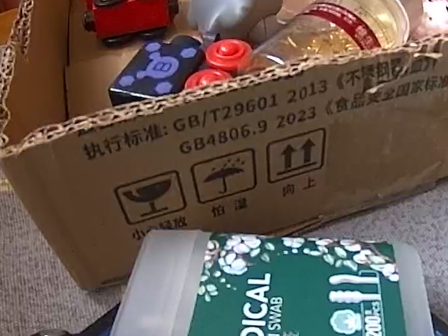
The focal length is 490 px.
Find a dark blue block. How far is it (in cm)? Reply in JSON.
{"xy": [158, 71], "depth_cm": 18.9}
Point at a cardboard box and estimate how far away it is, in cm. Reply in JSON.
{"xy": [343, 145], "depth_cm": 16.1}
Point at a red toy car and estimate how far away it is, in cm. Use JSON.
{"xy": [132, 2], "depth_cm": 23.9}
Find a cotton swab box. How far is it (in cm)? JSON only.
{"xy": [271, 329], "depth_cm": 11.5}
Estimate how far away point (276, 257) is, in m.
0.133
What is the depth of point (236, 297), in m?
0.122
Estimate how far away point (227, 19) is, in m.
0.209
